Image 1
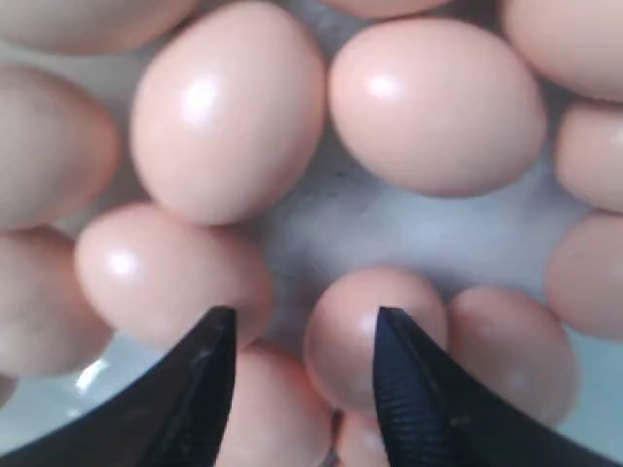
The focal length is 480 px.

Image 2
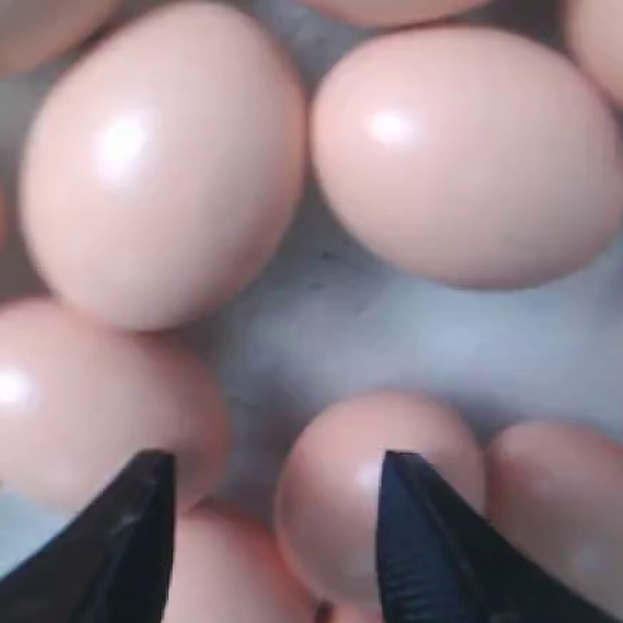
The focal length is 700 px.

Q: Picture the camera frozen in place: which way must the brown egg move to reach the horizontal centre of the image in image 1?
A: left
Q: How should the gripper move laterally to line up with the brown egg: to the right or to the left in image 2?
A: right
